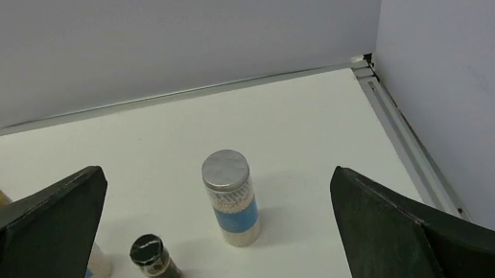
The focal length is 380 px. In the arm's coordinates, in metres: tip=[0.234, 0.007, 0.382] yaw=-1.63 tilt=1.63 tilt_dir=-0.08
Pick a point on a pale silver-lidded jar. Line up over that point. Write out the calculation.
Pale silver-lidded jar: at (225, 171)
Going straight down, the gripper lands: below the picture
Gap right in the picture ≈ -0.035 m
Gap up in the picture ≈ 0.185 m
Picture right, in the arm's axes = (cos(yaw), sin(yaw)) = (cos(-1.63), sin(-1.63)) = (-0.059, -0.998)
Picture up, in the arm's axes = (-sin(yaw), cos(yaw)) = (0.998, -0.059)
Move = gap right × picture right + gap up × picture up = -0.035 × (-0.059, -0.998) + 0.185 × (0.998, -0.059) = (0.187, 0.024) m
New position = tip + move = (0.234, 0.007) + (0.187, 0.024) = (0.421, 0.031) m
Length of the move = √(0.187² + 0.024²) = 0.189 m
Already lined up (within 0.02 m)? 0.189 ≥ 0.02, so no
